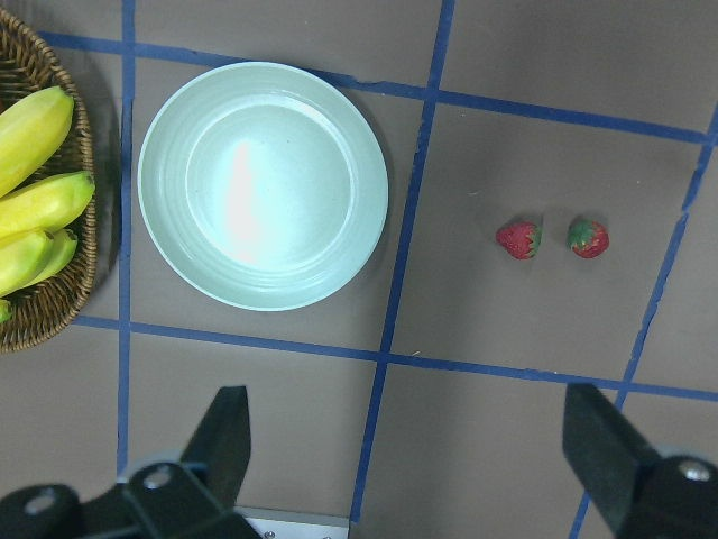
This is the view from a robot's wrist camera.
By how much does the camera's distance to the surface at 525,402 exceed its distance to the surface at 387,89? 9.4cm
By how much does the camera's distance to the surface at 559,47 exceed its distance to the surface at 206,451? 30.0cm
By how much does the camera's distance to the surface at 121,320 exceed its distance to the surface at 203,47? 6.8cm
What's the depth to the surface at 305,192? 43.3cm
